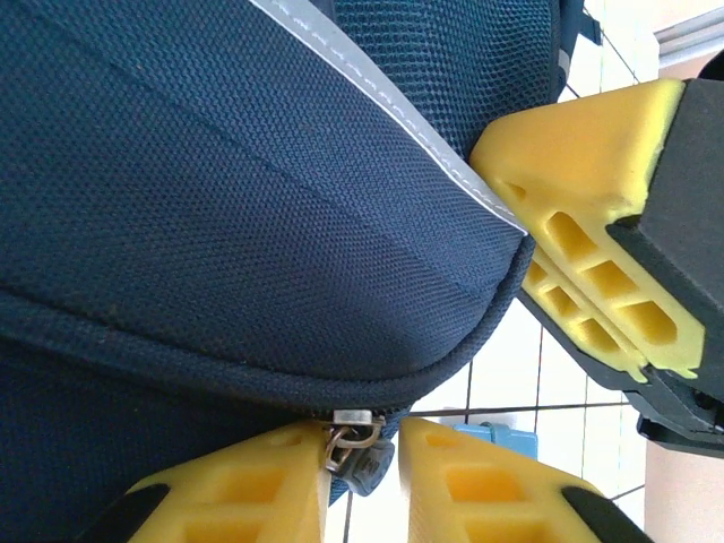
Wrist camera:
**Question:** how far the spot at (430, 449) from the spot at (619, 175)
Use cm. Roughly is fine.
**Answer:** 6 cm

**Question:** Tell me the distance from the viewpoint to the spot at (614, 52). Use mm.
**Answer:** 511 mm

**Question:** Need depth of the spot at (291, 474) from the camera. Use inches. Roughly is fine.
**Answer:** 3 in

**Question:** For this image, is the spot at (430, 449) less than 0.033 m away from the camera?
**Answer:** No

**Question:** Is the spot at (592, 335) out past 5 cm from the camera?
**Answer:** Yes

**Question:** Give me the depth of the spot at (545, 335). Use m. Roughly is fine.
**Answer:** 0.38 m

